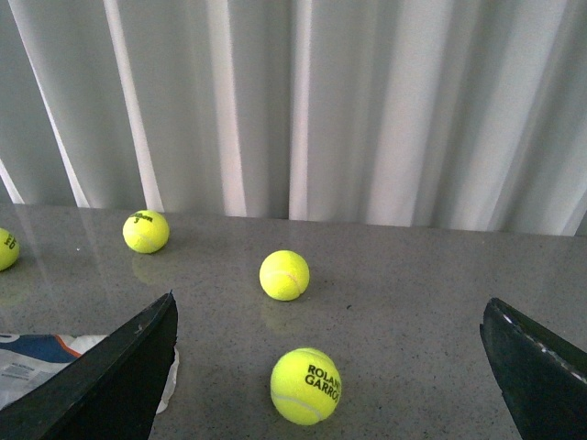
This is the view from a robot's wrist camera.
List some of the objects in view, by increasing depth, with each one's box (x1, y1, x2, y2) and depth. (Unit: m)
- yellow tennis ball: [271, 347, 342, 425]; 0.329 m
- white and blue plastic bag: [0, 334, 179, 413]; 0.358 m
- yellow tennis ball: [260, 250, 310, 301]; 0.474 m
- yellow tennis ball: [0, 228, 19, 270]; 0.542 m
- yellow tennis ball: [123, 210, 170, 254]; 0.556 m

